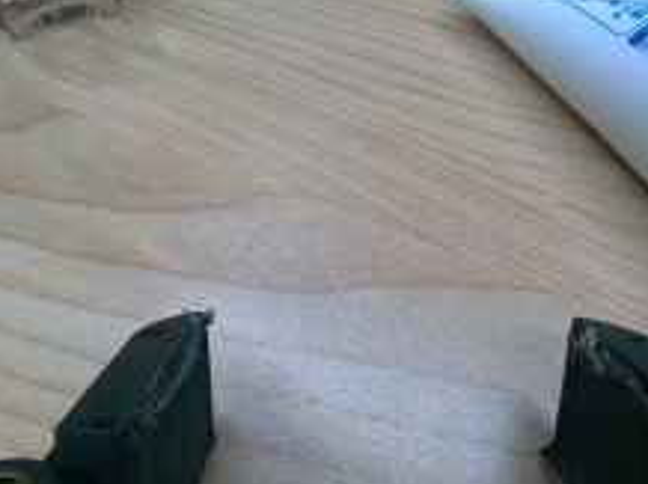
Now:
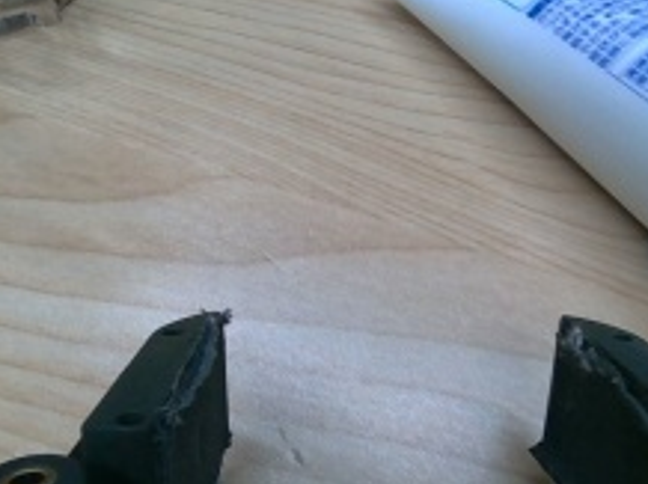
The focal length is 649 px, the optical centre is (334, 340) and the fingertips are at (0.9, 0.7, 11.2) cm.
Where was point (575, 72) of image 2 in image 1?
out of view
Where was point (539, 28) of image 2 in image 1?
[642, 57]
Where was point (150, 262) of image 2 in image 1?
[203, 283]
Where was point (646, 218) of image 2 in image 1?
out of view
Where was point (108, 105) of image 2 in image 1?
[163, 107]
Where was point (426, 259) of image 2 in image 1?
[503, 300]
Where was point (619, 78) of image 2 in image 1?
out of view
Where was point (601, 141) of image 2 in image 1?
out of view
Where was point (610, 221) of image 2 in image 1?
out of view
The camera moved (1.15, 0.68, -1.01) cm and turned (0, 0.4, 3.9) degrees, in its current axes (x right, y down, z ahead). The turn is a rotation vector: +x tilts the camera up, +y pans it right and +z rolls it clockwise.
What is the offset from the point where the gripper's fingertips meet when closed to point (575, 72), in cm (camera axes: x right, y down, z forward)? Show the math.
Match in image 1: out of view, so can't triangulate
Depth by eye ~ 12.5 cm
Right of the camera = (x - centre x) * depth / focal length = (575 - 334) * 12.5 / 649 = 4.6 cm
Down from the camera = (y - centre y) * depth / focal length = (72 - 340) * 12.5 / 649 = -5.2 cm
From the fingertips = (right, down, depth) - fingertips = (4.6, -5.2, 12.5) - (0.9, 0.7, 11.2) = (3.7, -5.9, 1.3) cm
Between the fingers? no
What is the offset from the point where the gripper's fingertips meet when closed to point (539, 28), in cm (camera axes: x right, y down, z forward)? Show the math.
Match in image 1: (642, 57)
Lens distortion: small
Without the rotation = (642, 57) rotated by (0, -0.4, -3.9) degrees = (617, 38)
Disparity in x = 617 - 539 = 78 px
Pixels from centre = 617 - 334 = 283 px
Depth = (focal length * move right - pixels from centre * move ahead) / disparity = (649 * 1.15 - 283 * (-1.01)) / 78 = (746.35 - (-285.83)) / 78 = 1032.18 / 78 = 13.2 cm
Right of the camera = (x - centre x) * depth / focal length = (539 - 334) * 13.2 / 649 = 4.2 cm
Down from the camera = (y - centre y) * depth / focal length = (28 - 340) * 13.2 / 649 = -6.3 cm
From the fingertips = (right, down, depth) - fingertips = (4.2, -6.3, 13.2) - (0.9, 0.7, 11.2) = (3.3, -7.0, 2.0) cm
Between the fingers? no
